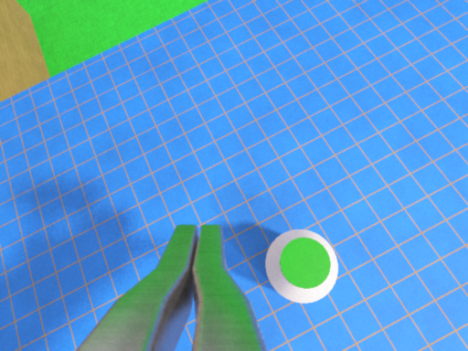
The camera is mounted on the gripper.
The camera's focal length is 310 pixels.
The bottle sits 4 inches from the gripper's fingertips.
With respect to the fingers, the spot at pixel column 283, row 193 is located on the right.
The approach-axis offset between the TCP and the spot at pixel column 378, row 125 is 8 inches.
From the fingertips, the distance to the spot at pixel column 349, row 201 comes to 9 inches.
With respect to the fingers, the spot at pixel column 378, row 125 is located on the right.
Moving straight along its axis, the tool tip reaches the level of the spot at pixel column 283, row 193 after 7 inches.
